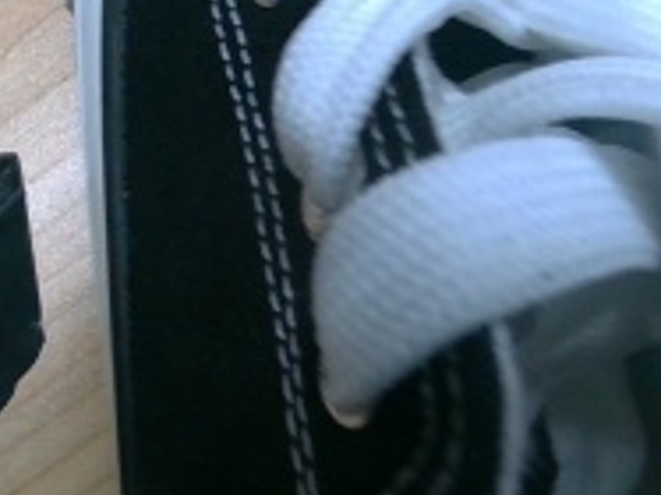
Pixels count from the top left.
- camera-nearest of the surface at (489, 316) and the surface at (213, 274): the surface at (489, 316)
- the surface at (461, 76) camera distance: 6.1 cm
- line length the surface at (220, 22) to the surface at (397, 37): 2.8 cm
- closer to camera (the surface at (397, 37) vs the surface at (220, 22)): the surface at (397, 37)
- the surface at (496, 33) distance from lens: 6.1 cm
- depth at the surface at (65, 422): 12.6 cm
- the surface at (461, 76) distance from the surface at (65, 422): 9.4 cm
